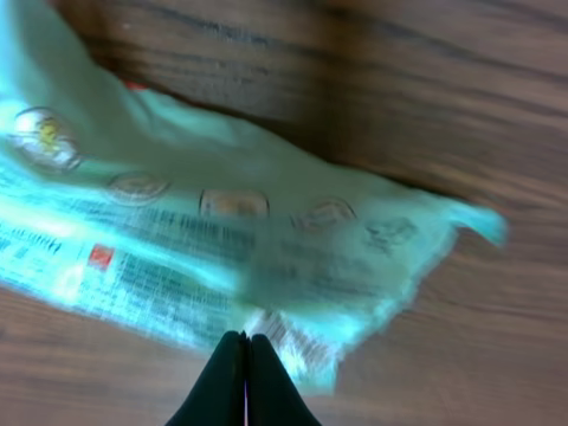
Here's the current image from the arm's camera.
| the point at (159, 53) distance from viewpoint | 89 millimetres |
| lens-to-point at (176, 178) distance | 100 millimetres |
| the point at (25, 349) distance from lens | 146 millimetres |
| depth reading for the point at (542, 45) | 86 millimetres |
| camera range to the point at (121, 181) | 100 millimetres |
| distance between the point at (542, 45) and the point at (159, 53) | 85 millimetres |
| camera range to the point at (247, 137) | 97 millimetres |
